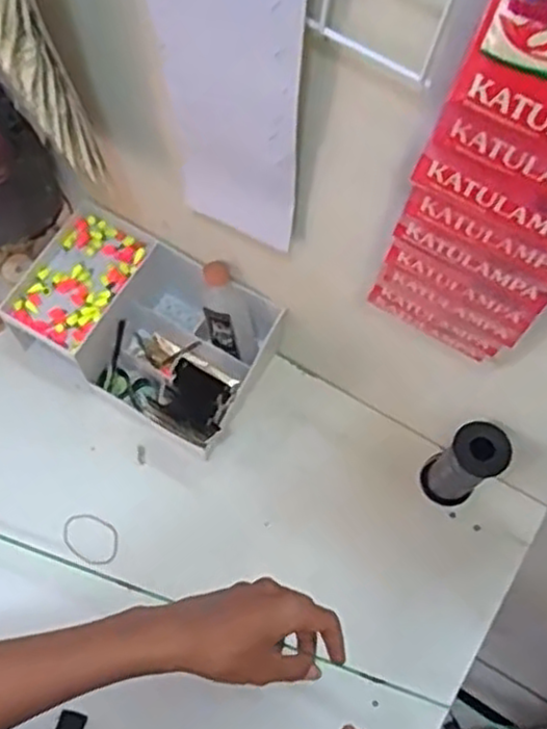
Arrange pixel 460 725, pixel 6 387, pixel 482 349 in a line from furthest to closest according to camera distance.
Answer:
1. pixel 460 725
2. pixel 6 387
3. pixel 482 349

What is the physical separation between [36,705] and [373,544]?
1.289 ft

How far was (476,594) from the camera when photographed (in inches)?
28.44

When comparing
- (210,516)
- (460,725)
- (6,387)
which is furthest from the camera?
(460,725)

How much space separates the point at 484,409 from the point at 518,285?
231 millimetres

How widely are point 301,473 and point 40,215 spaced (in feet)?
1.127

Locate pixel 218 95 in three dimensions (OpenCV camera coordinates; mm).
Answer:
(-34, -164, 472)

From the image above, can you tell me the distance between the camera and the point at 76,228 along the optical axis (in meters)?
0.735

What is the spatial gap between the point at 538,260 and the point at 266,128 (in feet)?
0.591

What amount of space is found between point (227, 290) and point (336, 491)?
8.77 inches

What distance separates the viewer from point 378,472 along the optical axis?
0.750 metres

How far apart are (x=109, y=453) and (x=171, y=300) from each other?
0.578 ft

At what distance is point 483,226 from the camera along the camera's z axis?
0.417 m

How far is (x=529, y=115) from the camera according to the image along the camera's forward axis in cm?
33.8

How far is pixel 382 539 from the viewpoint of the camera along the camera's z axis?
74.6cm

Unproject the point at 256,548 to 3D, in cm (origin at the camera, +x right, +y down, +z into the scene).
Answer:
(-1.7, 17.9, 72.9)

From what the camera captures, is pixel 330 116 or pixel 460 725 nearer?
pixel 330 116

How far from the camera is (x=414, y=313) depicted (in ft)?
1.846

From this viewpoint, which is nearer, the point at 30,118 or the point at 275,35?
the point at 275,35

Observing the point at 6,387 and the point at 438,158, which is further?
the point at 6,387

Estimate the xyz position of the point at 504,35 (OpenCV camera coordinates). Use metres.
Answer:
(0.093, -0.132, 0.319)

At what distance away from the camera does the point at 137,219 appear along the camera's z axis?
0.721 m

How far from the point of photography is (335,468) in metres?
0.743
